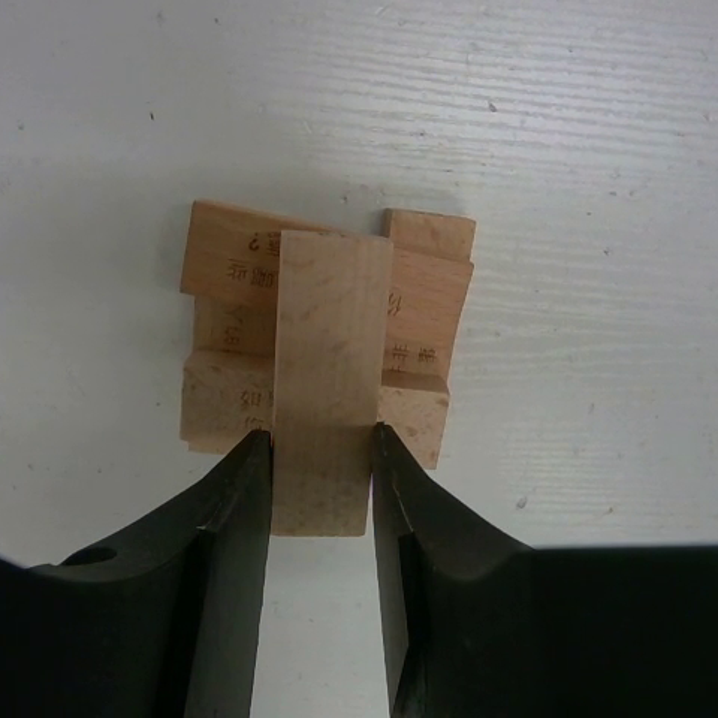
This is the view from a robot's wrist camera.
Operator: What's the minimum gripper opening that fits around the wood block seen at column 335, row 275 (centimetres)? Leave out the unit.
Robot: 2.4
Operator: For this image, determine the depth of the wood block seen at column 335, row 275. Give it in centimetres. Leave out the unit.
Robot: 13.3
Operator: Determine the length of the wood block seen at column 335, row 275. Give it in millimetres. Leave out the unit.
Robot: 74
